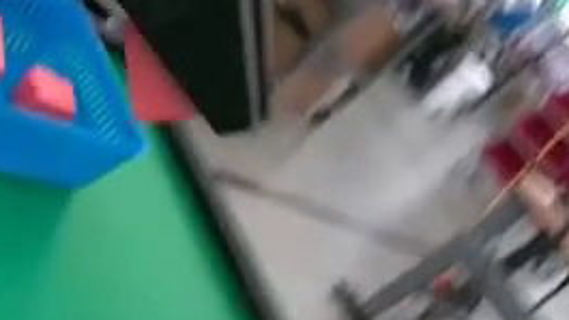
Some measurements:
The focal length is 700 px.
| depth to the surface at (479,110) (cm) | 364.5 |
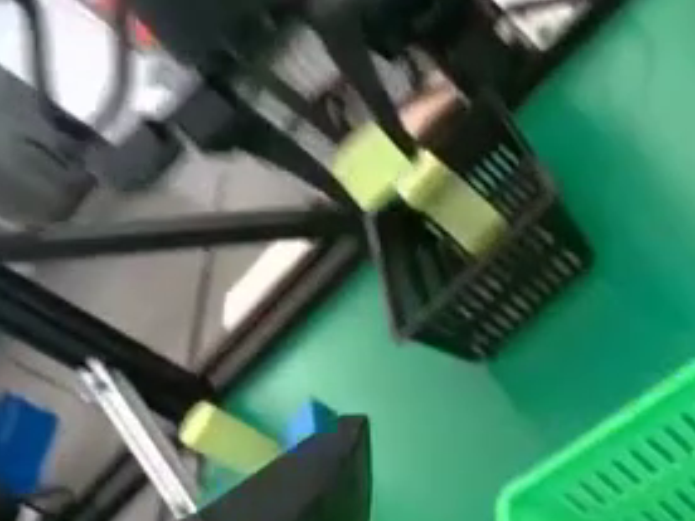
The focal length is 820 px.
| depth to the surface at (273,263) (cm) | 69.7 |
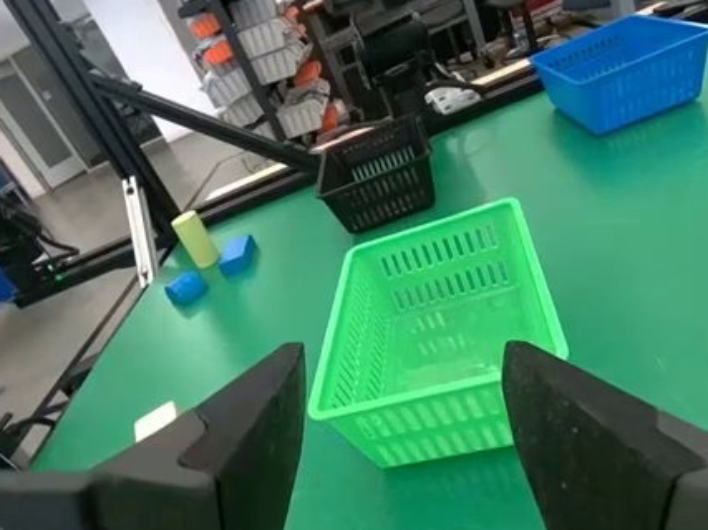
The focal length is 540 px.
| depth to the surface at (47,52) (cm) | 61.5 |
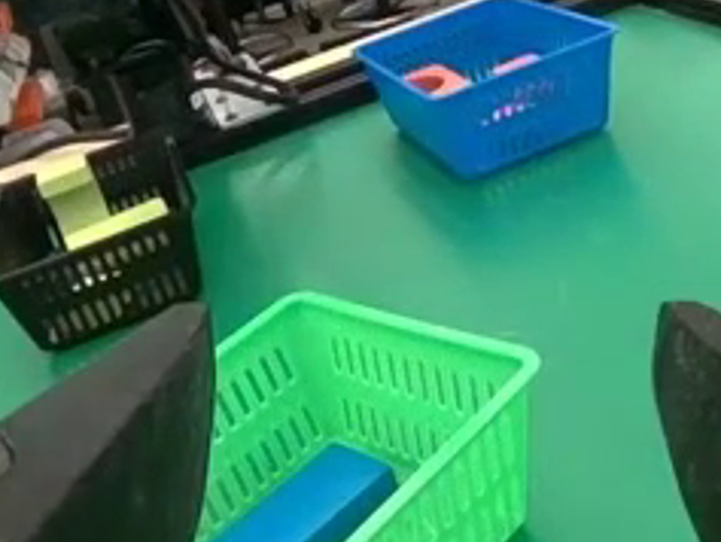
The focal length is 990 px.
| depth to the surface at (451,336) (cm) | 29.8 |
